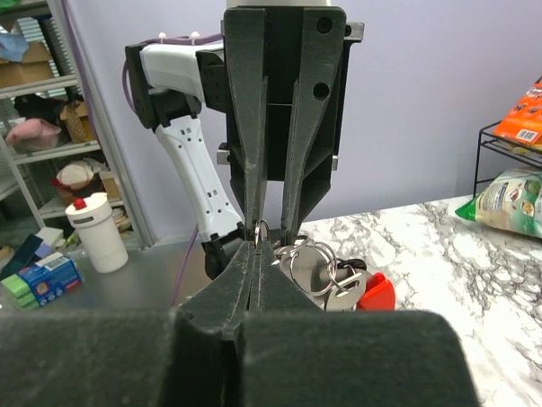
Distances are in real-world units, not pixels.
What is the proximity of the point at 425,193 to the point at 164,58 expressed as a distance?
695mm

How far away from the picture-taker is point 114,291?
73.1cm

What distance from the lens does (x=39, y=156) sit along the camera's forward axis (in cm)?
218.8

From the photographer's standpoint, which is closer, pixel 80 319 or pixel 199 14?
pixel 80 319

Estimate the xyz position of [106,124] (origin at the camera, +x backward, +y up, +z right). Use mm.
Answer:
(-753, 170, -353)

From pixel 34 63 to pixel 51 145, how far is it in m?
0.496

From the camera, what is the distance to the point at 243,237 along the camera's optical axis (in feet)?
1.867

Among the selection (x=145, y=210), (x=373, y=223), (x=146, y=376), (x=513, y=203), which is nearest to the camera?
(x=146, y=376)

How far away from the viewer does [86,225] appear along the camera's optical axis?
73.6cm

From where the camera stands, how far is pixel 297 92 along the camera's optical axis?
0.585 ft

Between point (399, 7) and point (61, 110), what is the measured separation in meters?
2.179

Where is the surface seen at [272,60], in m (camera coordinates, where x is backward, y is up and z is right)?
(-0.193, 0.078, 0.001)

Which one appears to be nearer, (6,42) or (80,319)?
(80,319)

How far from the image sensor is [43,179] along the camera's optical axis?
2.440m

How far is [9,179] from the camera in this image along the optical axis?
2514 mm

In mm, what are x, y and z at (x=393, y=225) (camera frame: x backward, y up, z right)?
(-777, -49, 269)

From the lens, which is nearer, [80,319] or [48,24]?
[80,319]

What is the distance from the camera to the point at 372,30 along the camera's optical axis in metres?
0.707

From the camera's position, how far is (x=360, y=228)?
789 millimetres

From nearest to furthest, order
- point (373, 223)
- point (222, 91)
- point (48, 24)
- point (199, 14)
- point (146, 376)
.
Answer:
1. point (146, 376)
2. point (222, 91)
3. point (199, 14)
4. point (373, 223)
5. point (48, 24)

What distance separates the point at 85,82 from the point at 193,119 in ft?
1.080

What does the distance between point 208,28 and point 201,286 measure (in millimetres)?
512

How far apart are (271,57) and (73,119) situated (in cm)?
234.2
